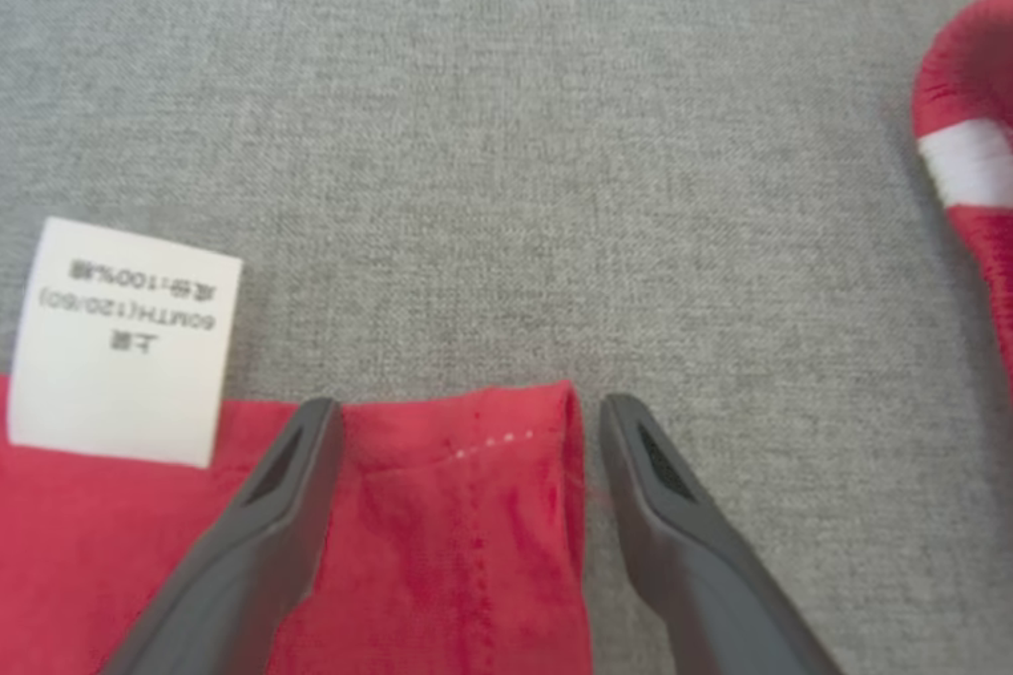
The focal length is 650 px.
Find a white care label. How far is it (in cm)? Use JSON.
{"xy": [122, 346], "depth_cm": 9.5}
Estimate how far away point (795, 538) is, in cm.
9.9
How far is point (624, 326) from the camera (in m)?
0.11
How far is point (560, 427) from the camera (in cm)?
10.1
